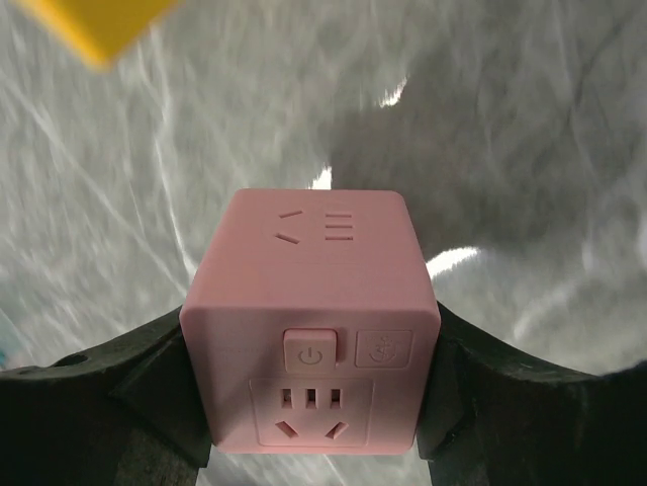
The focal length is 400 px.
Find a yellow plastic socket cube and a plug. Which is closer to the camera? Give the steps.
Yellow plastic socket cube: pixel (97, 27), depth ~ 11.5 cm
Plug: pixel (310, 318), depth ~ 8.5 cm
Compare the depths: 8.5 < 11.5
Closer to the camera: plug
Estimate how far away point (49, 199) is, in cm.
27.5
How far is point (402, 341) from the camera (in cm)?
8.9
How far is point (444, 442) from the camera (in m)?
0.088
